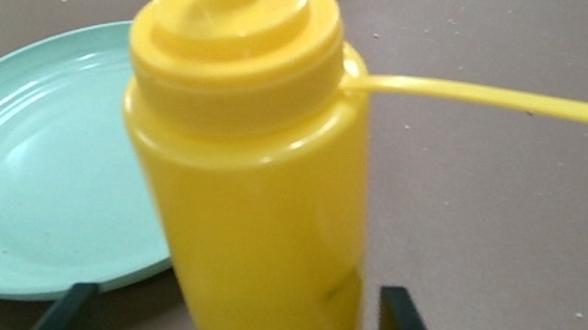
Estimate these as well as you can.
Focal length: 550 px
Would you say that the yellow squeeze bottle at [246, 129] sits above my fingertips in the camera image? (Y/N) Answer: Y
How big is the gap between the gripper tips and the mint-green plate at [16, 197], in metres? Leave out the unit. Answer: 0.146
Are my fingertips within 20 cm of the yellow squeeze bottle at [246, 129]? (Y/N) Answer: Y
